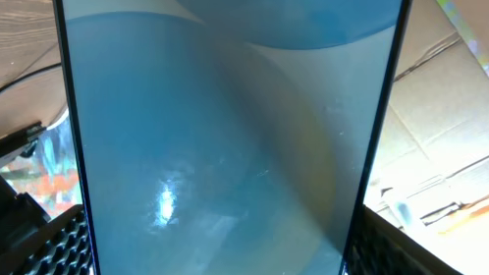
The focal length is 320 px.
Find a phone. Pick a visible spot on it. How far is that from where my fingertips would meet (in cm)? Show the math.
Where the fingertips would meet: pixel (207, 223), depth ≈ 9.5 cm
Phone: pixel (231, 30), depth ≈ 7.2 cm
Ahead = object depth - fingertip depth = 7.2 - 9.5 = -2.3 cm
Right of the fingertips ≈ 0.5 cm
Down from the fingertips ≈ -5.2 cm
Total distance = √(ahead² + right² + down²) = √((-2.3)² + 0.5² + (-5.2)²) = 5.7 cm
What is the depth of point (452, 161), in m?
0.85
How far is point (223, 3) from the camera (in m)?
0.07
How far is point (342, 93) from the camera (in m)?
0.08
